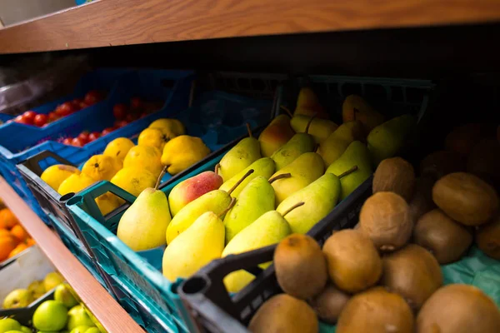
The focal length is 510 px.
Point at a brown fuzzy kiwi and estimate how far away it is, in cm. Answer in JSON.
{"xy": [412, 274], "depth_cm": 45.9}
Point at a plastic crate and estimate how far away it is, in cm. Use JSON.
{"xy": [97, 121], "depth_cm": 121.6}
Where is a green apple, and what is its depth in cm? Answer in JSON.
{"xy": [50, 315], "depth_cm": 90.0}
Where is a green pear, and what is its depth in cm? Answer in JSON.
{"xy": [255, 241], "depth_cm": 52.3}
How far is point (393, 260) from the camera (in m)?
0.47
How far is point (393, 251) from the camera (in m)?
0.48
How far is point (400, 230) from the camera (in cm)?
47.1
